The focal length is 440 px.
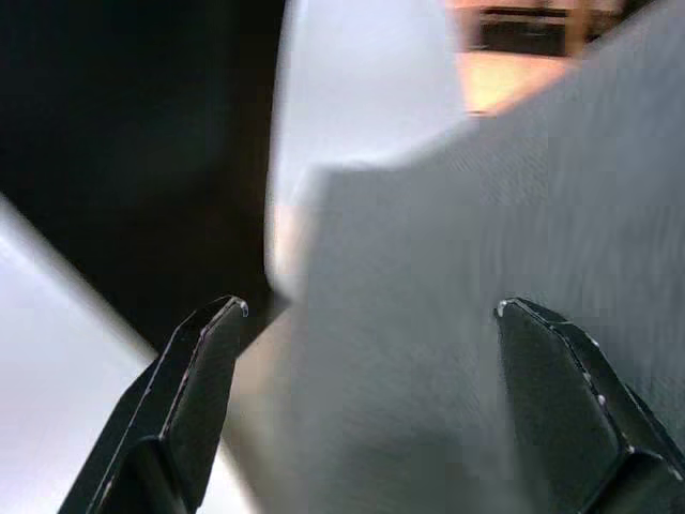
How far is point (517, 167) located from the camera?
0.420 ft

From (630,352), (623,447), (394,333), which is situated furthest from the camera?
(394,333)

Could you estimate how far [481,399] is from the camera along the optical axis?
0.353 feet

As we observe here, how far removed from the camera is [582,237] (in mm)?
105

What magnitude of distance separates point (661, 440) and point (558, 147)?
8.3 cm

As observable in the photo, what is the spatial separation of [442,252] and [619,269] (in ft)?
0.16

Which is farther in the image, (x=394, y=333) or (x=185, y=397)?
(x=394, y=333)

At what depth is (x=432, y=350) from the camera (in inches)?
4.77

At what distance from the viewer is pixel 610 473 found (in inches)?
2.56

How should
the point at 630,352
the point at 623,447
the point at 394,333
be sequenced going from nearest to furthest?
1. the point at 623,447
2. the point at 630,352
3. the point at 394,333

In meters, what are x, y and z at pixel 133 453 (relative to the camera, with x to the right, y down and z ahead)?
(-0.031, 0.028, 0.062)

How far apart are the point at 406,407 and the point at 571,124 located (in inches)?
3.57

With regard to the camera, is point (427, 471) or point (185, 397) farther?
point (427, 471)

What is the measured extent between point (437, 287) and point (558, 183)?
0.04 m

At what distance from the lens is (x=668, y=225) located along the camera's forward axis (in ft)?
0.34

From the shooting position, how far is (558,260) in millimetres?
107

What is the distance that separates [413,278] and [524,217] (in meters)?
0.04

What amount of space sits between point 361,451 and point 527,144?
0.10m

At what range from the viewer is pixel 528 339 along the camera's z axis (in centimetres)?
9.3

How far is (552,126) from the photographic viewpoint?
126mm

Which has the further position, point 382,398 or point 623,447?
point 382,398

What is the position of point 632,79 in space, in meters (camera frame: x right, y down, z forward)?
(0.075, -0.046, 0.113)

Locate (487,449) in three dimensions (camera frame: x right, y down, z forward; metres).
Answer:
(0.033, 0.046, 0.103)
